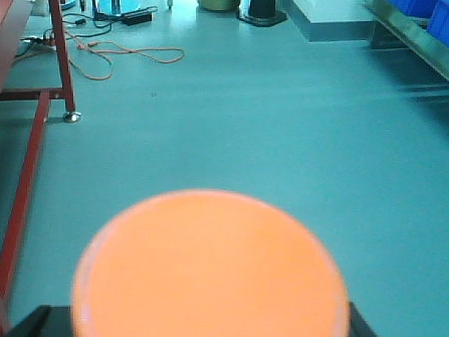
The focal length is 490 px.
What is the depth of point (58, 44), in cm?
198.9
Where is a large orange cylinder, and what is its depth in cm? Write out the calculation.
Position in the image: (209, 286)
Edge pixels: (72, 323), (349, 323)
Size in pixels = 349 - 72 = 277 px
Real size ~ 4.6 cm
Distance from the camera = focal length * real size / size in pixels = 490 * 4.6 / 277 = 8.1 cm
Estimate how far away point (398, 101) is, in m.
2.34
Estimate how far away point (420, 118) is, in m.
2.23
